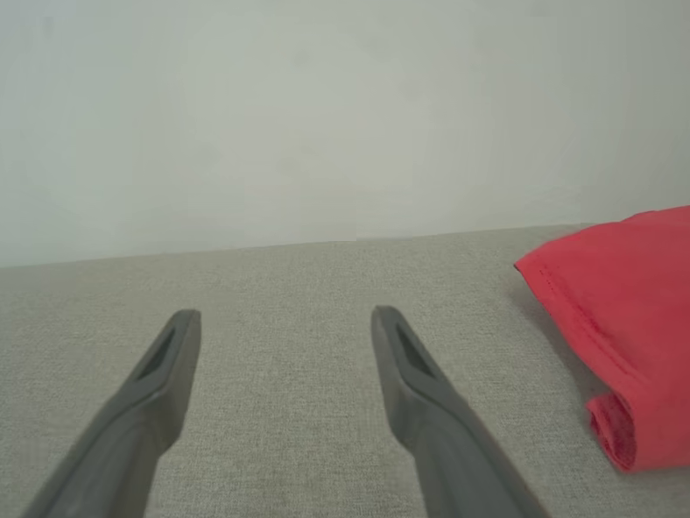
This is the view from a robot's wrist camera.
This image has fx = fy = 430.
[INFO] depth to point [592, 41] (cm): 54
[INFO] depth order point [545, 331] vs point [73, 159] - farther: point [73, 159]
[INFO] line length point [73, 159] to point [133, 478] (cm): 62
